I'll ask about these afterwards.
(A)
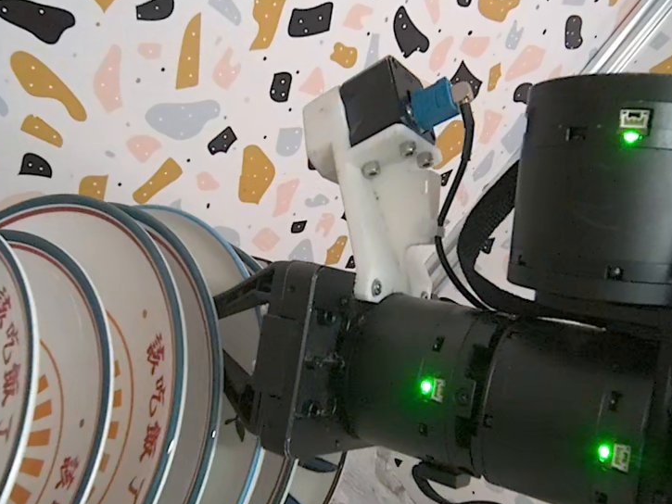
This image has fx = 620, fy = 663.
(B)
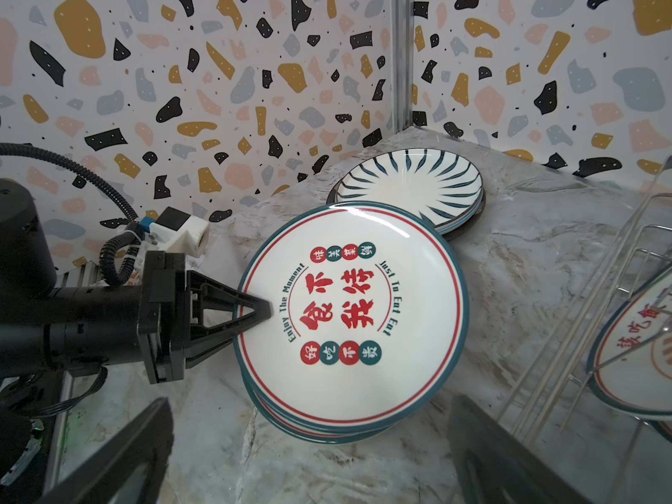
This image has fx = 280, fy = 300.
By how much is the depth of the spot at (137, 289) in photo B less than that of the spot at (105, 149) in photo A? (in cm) 32.5cm
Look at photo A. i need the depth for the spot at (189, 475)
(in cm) 25.6cm
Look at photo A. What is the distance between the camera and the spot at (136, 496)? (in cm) 23.6cm
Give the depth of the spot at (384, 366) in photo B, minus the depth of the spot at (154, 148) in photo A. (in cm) -32.5cm
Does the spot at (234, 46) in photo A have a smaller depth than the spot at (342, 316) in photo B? No
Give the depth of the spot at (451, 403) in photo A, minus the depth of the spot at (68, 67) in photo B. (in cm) -16.2cm
